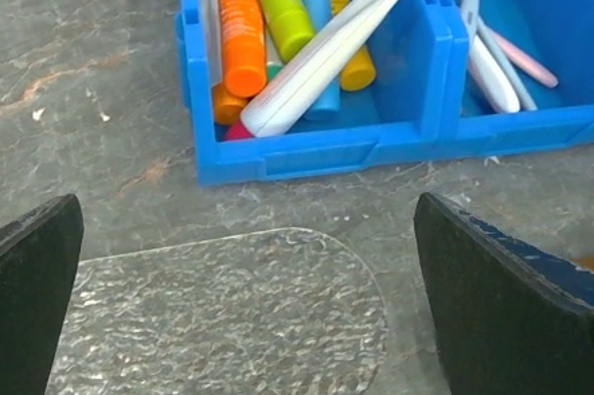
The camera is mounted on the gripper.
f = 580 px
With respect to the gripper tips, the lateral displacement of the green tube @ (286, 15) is twenty-five millimetres to the right.
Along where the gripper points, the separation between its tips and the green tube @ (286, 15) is two hundred thirty-four millimetres.
